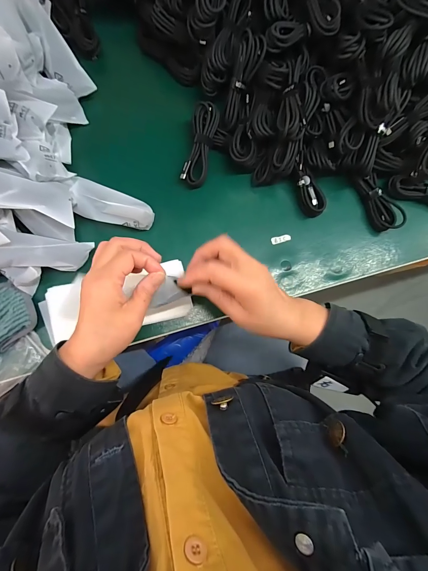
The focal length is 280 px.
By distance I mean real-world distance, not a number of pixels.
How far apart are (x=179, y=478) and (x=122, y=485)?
4.3 centimetres

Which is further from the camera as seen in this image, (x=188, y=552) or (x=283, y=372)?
(x=283, y=372)

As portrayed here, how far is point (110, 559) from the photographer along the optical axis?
158 mm

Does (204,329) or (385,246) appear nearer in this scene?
(385,246)

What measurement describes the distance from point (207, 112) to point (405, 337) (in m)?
0.372

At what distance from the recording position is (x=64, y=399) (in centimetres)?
26.3

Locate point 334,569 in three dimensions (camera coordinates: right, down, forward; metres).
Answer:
(0.054, 0.126, 0.126)

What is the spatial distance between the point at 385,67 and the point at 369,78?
0.018m

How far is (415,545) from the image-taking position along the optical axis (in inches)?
6.15

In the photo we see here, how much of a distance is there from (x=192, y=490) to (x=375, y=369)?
0.231 m

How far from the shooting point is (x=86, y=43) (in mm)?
399

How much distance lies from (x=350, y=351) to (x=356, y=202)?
249 millimetres

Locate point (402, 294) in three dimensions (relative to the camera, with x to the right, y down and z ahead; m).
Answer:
(0.798, 0.038, 1.201)

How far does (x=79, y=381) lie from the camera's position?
265mm

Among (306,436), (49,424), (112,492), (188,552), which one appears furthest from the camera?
(49,424)

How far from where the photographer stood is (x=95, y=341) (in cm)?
25.6

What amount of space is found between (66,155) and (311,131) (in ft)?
1.072

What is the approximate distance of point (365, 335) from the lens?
302 millimetres

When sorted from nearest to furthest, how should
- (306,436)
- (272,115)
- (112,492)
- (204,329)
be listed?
(112,492) → (306,436) → (272,115) → (204,329)

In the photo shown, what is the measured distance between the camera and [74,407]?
27.3 centimetres

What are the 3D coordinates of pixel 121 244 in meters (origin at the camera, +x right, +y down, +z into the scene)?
(-0.095, -0.043, 0.292)

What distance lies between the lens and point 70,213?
1.166ft

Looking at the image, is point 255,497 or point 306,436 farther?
point 306,436
